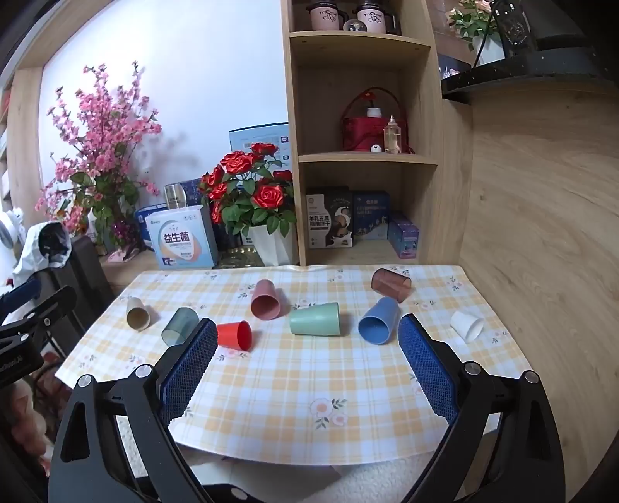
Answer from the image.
1. Someone meant to say 'the right one' of the white cup at pixel x=467, y=325 and the green cup at pixel x=314, y=320, as the camera sees them, but said 'the left one' by mistake. Which did they intend, the white cup at pixel x=467, y=325 or the green cup at pixel x=314, y=320?
Options: the white cup | the green cup
the white cup
2. To stack the red cup at pixel x=235, y=336 on top of the blue cup at pixel x=375, y=332, which way across the picture must the red cup at pixel x=235, y=336 be moved, right or left?
Options: right | left
right
3. To give the blue cup at pixel x=375, y=332 more sideways clearance from the red cup at pixel x=235, y=336, which way should the blue cup at pixel x=375, y=332 be slid in the image, right or left?
Options: left | right
right
4. Going by the picture, should the white cup at pixel x=467, y=325 be shifted right or left to make it less off-centre?
Options: right | left
left
